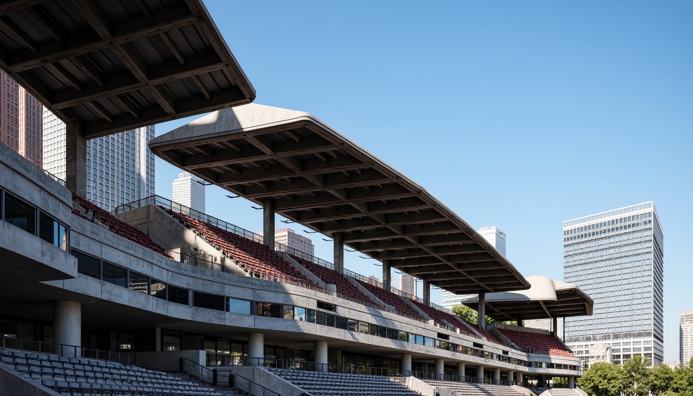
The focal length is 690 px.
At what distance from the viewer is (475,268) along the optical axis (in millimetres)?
73938

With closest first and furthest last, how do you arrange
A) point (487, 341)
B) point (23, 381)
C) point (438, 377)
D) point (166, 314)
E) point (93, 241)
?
point (23, 381), point (93, 241), point (166, 314), point (438, 377), point (487, 341)

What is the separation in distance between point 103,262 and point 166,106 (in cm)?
861

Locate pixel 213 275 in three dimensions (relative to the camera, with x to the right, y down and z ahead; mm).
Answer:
(-7035, 4096, 36656)

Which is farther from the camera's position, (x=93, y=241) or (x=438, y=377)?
(x=438, y=377)

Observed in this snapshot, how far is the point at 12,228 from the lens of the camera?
18438 mm

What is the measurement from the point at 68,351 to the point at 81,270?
141 inches

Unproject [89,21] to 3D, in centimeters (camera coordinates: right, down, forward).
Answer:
(-952, -654, 2573)

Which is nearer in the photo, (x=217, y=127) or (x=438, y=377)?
(x=217, y=127)

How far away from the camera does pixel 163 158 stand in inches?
1645

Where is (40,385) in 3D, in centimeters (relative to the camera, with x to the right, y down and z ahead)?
(-862, 529, 1959)

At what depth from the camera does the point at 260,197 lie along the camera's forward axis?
50.3 m

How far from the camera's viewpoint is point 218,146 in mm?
41375

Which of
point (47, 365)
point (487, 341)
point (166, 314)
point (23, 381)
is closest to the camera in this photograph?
point (23, 381)

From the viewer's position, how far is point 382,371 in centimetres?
5706

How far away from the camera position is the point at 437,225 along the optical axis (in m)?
59.3

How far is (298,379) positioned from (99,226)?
627 inches

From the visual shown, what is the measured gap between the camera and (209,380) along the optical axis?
34.4m

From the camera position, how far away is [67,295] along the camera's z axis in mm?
26938

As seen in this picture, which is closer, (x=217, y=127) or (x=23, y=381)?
(x=23, y=381)

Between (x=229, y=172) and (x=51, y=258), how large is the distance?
2559 centimetres

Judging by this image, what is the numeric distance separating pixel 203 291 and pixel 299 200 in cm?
1685

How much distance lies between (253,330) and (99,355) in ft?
26.9
